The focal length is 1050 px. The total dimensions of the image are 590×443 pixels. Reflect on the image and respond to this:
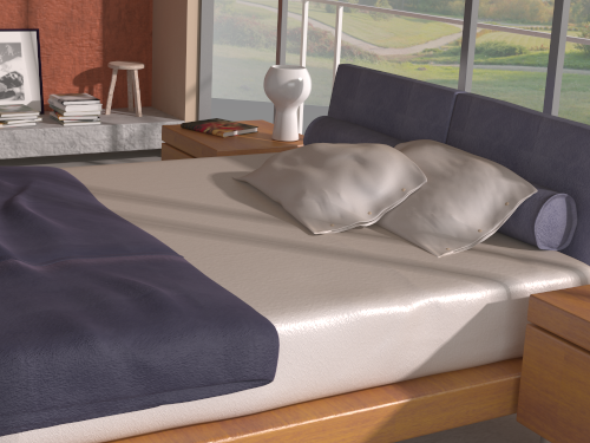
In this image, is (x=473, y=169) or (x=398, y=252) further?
(x=473, y=169)

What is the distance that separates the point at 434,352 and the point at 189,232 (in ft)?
2.95

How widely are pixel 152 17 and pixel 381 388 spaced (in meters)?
4.84

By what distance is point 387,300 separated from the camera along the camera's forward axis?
9.28 ft

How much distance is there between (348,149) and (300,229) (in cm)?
43

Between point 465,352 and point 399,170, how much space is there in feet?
2.62

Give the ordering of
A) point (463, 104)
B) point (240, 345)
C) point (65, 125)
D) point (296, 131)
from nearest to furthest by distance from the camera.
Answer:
1. point (240, 345)
2. point (463, 104)
3. point (296, 131)
4. point (65, 125)

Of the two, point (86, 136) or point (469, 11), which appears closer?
point (469, 11)

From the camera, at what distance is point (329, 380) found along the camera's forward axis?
2.77 m

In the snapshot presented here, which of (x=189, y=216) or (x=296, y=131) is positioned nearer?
(x=189, y=216)

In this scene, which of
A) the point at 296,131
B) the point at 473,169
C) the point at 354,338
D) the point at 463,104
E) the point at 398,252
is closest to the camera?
the point at 354,338

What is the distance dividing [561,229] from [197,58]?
3943 millimetres

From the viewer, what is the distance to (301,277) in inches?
117

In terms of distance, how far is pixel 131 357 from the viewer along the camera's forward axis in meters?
2.41

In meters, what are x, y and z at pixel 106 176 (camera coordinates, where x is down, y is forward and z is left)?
(-0.17, 4.02, 0.72)

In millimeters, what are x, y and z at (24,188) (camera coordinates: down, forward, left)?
(-116, 3646, 946)

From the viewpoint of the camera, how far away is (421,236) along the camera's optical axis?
10.9 feet

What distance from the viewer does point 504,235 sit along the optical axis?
3.48 m

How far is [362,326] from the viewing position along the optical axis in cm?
278

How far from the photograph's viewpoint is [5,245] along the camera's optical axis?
2983mm

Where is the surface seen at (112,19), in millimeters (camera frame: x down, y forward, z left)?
(-1368, 7056, 1236)

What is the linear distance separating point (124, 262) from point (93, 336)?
57 cm

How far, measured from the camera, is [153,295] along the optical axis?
2634 mm
